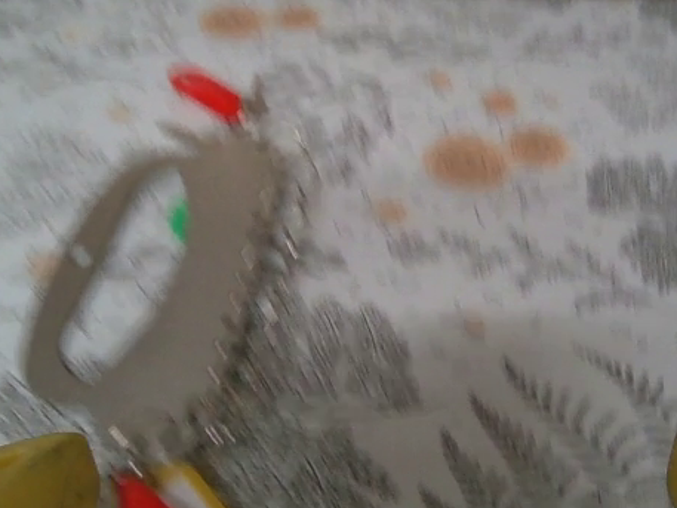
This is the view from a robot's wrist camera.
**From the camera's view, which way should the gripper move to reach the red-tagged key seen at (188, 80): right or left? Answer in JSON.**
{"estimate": "left"}

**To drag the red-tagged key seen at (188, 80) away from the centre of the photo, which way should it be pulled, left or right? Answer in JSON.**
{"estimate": "left"}

